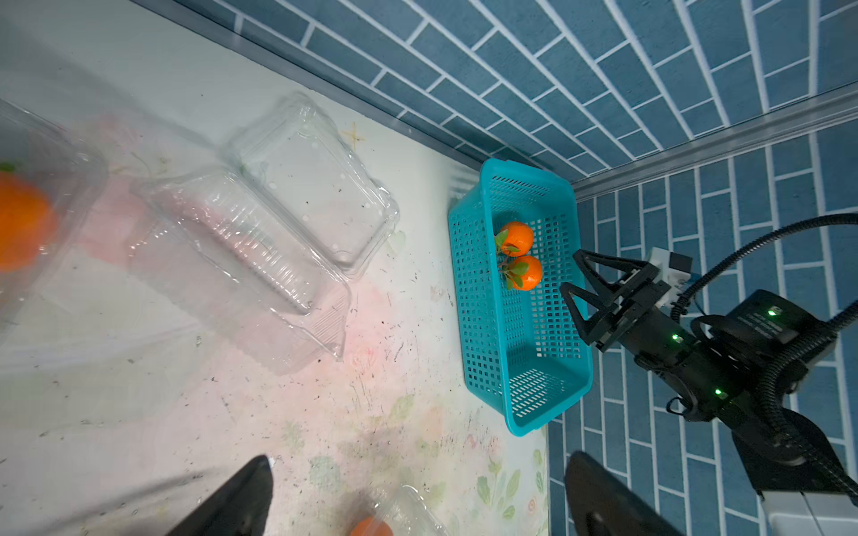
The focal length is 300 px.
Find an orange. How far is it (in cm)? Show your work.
Position in the image: (514, 242)
Opposite edges: (508, 255), (521, 223)
Span in the image = sqrt((521 - 508)^2 + (255 - 223)^2) = 35 px
Actual span: about 5.5 cm
Depth = focal length * actual span / span in the image = 300 * 5.5 / 35 = 47.1 cm
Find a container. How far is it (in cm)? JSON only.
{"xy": [290, 153], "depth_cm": 34.1}
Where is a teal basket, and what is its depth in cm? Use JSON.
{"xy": [525, 356], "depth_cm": 59.6}
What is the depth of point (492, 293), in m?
0.396
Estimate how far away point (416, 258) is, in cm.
44.7
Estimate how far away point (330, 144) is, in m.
0.372
